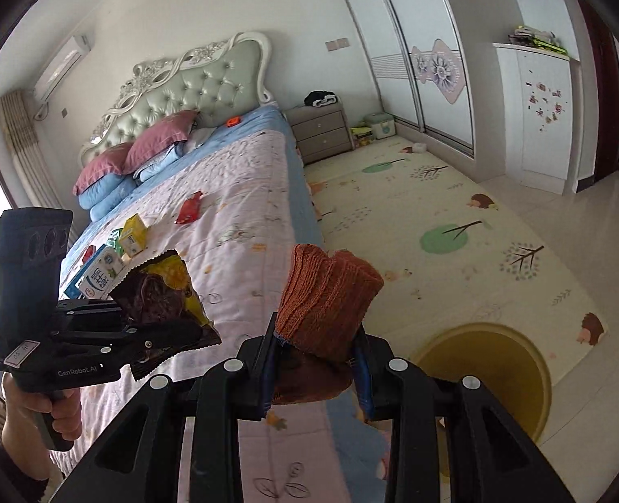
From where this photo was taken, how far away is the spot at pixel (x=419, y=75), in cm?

About 114.5 centimeters

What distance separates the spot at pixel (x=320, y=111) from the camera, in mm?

About 1597 millimeters

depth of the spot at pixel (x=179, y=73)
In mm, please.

About 1442 millimeters

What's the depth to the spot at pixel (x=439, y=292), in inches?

About 28.2 inches

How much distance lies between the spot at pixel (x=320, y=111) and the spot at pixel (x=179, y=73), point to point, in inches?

About 48.5 inches

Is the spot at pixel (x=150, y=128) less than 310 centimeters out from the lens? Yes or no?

Yes

